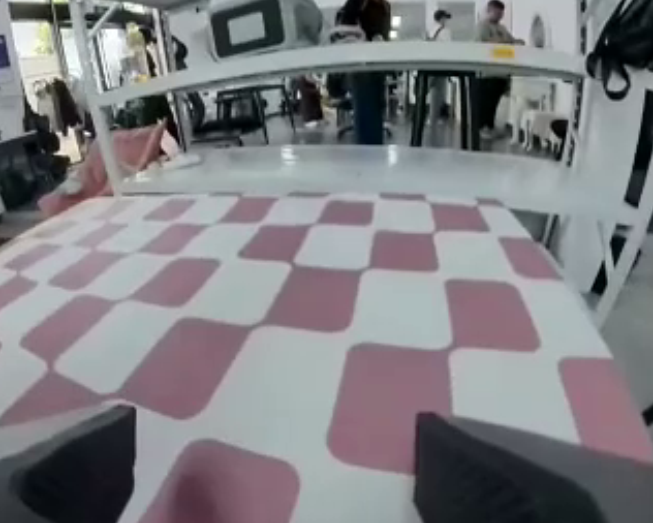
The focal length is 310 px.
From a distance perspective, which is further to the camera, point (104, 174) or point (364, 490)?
point (104, 174)

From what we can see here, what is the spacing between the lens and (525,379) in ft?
0.59

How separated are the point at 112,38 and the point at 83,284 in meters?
6.71

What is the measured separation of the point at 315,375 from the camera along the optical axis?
0.19 metres

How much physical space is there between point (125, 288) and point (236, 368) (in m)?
0.17

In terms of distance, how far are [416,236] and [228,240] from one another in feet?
0.71

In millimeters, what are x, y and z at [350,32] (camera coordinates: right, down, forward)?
(89, -636, 767)

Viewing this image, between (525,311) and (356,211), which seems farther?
(356,211)

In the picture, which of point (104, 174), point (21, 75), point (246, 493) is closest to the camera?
point (246, 493)

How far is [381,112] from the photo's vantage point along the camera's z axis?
2561mm

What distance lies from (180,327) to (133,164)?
1.92 meters

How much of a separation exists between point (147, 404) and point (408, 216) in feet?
1.15

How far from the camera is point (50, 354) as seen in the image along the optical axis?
0.19 metres

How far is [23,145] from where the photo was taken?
2.77 m

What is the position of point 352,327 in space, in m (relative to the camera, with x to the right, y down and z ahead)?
(0.020, 0.048, 0.228)

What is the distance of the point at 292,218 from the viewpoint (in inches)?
15.95

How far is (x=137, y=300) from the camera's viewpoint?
255mm

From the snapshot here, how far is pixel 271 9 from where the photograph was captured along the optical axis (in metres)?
0.76

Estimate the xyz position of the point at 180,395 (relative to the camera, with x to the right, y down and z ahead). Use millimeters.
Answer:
(-88, 85, 172)

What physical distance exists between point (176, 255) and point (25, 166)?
4645mm

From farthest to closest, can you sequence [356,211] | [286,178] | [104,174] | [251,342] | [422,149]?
1. [104,174]
2. [422,149]
3. [286,178]
4. [356,211]
5. [251,342]

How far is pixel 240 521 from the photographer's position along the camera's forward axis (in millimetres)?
110

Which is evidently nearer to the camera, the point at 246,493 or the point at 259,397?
the point at 246,493
